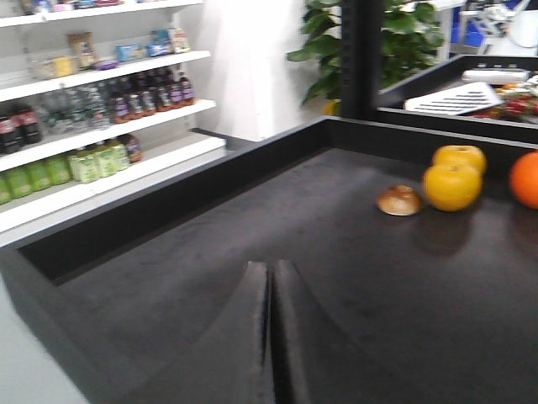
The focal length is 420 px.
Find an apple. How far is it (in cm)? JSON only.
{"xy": [452, 184], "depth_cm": 64.7}
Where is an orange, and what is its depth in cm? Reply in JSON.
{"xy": [524, 174], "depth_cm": 64.6}
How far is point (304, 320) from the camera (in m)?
0.085
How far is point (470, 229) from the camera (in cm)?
62.7
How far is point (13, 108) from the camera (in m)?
2.097
